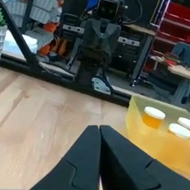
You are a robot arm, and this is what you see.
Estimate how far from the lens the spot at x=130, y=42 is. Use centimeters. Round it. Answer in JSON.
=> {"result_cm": 61}
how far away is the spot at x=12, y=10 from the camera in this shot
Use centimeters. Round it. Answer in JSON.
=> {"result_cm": 261}
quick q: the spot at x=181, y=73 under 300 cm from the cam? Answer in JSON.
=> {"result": true}
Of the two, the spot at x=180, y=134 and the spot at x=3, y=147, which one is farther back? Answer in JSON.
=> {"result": "spot at x=180, y=134"}
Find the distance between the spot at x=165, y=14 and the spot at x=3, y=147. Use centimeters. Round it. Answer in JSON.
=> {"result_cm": 426}
